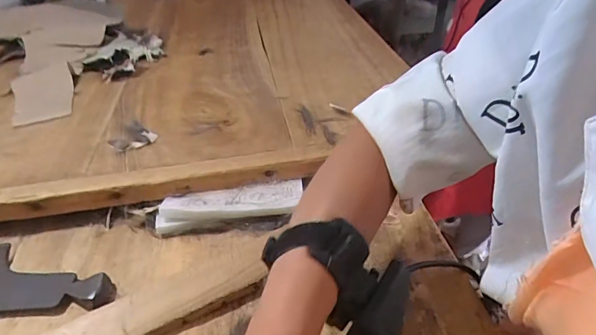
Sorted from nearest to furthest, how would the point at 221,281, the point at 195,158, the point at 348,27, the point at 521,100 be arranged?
the point at 521,100, the point at 221,281, the point at 195,158, the point at 348,27

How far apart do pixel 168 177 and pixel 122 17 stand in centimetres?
66.9

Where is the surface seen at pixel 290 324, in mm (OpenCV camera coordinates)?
(-4, 82, 217)

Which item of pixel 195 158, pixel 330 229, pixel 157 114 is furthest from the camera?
pixel 157 114

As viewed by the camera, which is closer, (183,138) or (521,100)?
(521,100)

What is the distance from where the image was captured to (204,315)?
343 mm

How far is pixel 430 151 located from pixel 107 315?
0.929 feet

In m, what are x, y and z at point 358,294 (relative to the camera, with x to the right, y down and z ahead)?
(0.038, 0.080, 0.263)

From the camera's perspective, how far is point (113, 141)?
0.49 meters

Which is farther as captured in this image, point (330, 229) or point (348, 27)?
point (348, 27)

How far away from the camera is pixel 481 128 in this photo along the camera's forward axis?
25.8cm

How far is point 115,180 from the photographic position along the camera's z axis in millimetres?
432

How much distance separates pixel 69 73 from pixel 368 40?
47.4 centimetres

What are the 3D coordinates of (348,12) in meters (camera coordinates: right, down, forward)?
(0.092, -0.285, 0.766)

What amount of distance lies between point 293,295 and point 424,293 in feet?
0.54

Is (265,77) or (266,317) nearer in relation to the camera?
(266,317)

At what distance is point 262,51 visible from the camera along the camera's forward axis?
67.8 cm

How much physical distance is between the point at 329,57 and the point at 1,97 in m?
0.48

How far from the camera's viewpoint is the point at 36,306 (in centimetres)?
35.7

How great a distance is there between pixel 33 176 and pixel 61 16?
472 millimetres

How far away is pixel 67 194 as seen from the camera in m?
0.42

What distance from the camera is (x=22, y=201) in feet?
1.37

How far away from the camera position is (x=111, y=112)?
0.56 meters
